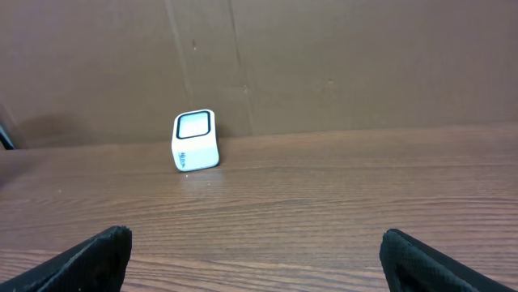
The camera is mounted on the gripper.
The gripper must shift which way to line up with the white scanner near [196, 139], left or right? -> left
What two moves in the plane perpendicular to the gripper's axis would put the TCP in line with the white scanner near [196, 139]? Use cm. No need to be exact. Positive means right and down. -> (-12, 13)
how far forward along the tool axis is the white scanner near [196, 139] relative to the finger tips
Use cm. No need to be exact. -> 39
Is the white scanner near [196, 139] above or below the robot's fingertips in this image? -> above
